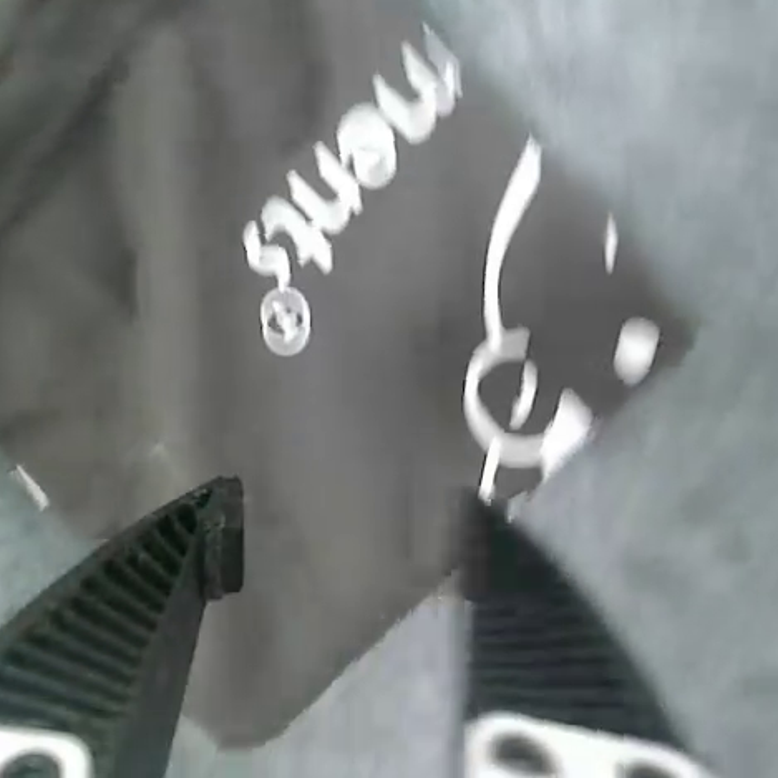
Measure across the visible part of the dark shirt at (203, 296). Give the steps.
Actual size: about 15.5 cm
Edges: (25, 468), (457, 54)
Size in the image = sqrt((457 - 25)^2 + (468 - 54)^2) = 598 px
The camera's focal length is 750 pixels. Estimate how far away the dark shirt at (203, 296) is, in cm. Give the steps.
Distance = focal length * actual size / size in the image = 750 * 15.5 / 598 = 19.4 cm
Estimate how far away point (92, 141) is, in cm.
18.9
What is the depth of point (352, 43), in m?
0.181
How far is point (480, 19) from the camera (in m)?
0.179
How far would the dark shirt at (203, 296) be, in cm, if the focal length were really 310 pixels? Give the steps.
Distance = focal length * actual size / size in the image = 310 * 15.5 / 598 = 8.0 cm
